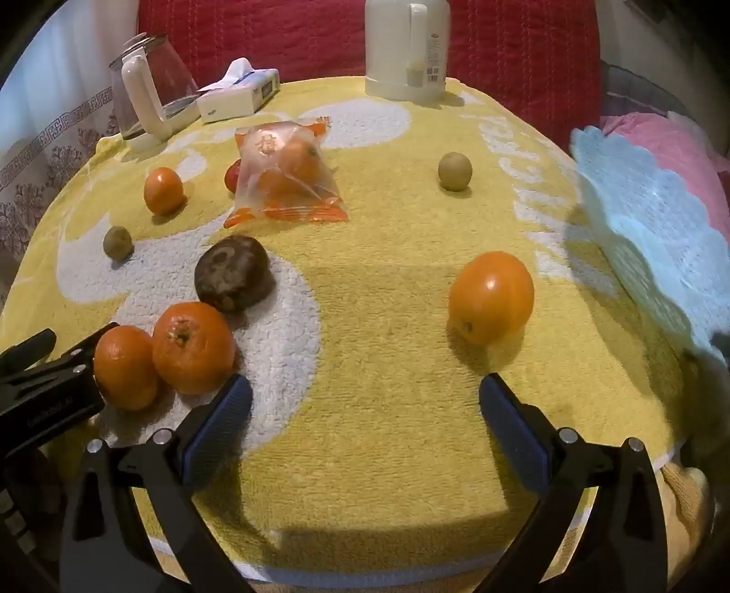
What's the camera depth reading for the spot at pixel 288,422 in millimeters?
Approx. 102 millimetres

Judging from the image, how far is the spot at pixel 263,431 from the spot at pixel 288,422 in millimeters?
Approx. 11 millimetres

Which is at a greater distance from the camera, the spot at pixel 485,487 or the spot at pixel 205,134?
The spot at pixel 205,134

